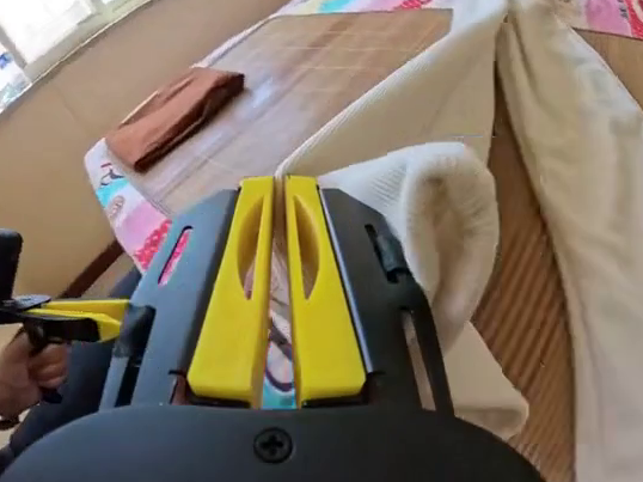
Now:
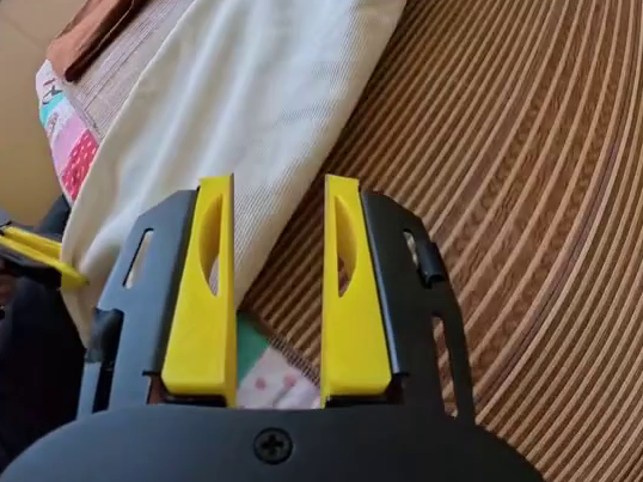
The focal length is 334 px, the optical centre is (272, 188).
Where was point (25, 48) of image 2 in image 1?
[73, 128]
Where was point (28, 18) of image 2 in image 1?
[78, 100]
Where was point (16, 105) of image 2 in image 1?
[49, 178]
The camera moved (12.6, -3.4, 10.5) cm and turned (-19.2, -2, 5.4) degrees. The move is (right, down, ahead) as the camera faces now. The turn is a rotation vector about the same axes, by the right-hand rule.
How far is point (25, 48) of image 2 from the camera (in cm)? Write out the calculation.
Same point in image 1: (73, 128)
Lens distortion: too large to triangulate
Estimated depth ≈ 109.3 cm
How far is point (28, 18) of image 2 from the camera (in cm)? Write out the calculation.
Same point in image 1: (78, 100)
Lens distortion: too large to triangulate
Estimated depth ≈ 104.7 cm
